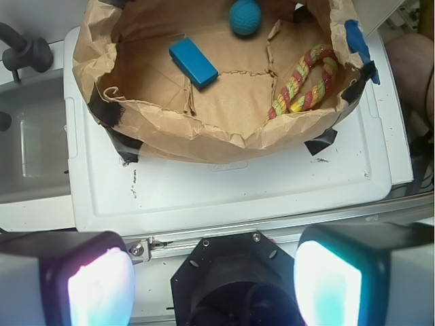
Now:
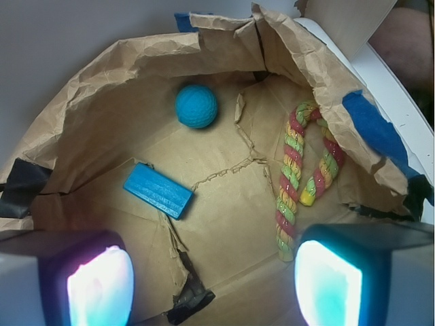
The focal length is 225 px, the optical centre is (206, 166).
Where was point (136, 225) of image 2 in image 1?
[164, 84]
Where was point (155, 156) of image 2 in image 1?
[198, 43]
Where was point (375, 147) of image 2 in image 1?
[351, 48]
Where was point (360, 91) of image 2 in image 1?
[357, 22]
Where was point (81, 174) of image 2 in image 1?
[137, 32]
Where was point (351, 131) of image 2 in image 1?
[343, 39]
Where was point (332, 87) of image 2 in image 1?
[341, 11]
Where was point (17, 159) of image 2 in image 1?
out of view
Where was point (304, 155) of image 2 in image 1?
[304, 84]
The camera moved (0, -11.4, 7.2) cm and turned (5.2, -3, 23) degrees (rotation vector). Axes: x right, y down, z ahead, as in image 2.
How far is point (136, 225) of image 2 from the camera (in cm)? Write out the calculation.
Same point in image 1: (164, 84)
Lens distortion: small
With the camera's turn undone = (164, 84) rotated by (-5.2, 3, -23) degrees = (153, 126)
Parallax in y = 126 − 225 = -99 px
Pixels from centre = 126 − 166 = -40 px
Depth = (focal length × move down − pixels from centre × move ahead) / parallax = (225 × (-11.4) − (-40) × 7.2) / (-99) = (-2565 − (-288)) / (-99) = -2277 / (-99) = 23.0 cm
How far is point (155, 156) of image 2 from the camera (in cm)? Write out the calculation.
Same point in image 1: (198, 43)
Lens distortion: small
With the camera's turn undone = (198, 43) rotated by (-5.2, 3, -23) degrees = (168, 78)
Parallax in y = 78 − 156 = -78 px
Pixels from centre = 78 − 166 = -88 px
Depth = (focal length × move down − pixels from centre × move ahead) / parallax = (225 × (-11.4) − (-88) × 7.2) / (-78) = (-2565 − (-633.6)) / (-78) = -1931.4 / (-78) = 24.8 cm
